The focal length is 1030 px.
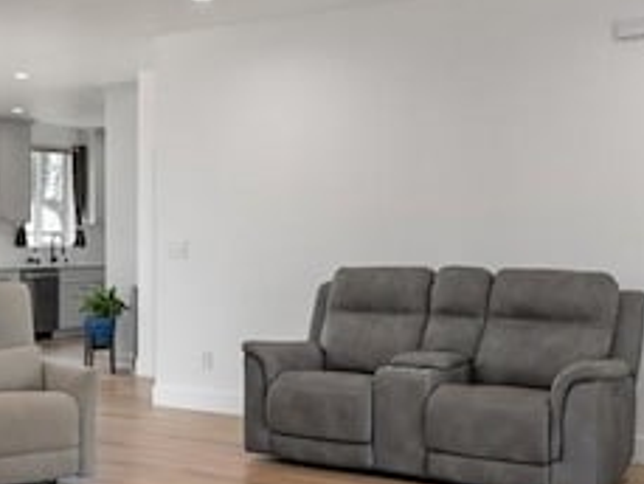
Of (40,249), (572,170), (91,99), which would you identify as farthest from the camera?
(40,249)

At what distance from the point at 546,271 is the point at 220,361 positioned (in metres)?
2.47

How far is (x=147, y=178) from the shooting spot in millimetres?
8335

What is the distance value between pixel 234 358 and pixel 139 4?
8.07ft

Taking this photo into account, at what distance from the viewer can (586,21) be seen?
19.2 feet

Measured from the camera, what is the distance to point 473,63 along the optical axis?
6.20m

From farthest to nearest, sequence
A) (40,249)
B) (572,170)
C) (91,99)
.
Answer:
1. (40,249)
2. (91,99)
3. (572,170)

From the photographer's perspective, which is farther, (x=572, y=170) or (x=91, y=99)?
(x=91, y=99)

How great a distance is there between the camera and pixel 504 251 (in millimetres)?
6106

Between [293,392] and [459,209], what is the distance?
61.5 inches

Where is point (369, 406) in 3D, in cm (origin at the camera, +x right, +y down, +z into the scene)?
(23, 83, 532)

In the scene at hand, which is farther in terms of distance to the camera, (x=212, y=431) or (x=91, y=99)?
(x=91, y=99)

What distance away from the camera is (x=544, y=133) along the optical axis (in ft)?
19.7

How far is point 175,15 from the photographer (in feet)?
22.0

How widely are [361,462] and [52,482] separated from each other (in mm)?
1559

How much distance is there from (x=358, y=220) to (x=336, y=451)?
169 centimetres

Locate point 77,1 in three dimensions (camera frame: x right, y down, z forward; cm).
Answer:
(-150, -147, 616)

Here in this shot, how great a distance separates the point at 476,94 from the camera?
6184mm

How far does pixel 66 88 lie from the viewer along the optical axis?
31.6ft

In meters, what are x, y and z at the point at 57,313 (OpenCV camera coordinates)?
(-3.09, 0.84, 11.82)

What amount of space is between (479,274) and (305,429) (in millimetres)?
1303

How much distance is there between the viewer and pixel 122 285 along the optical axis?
33.7ft
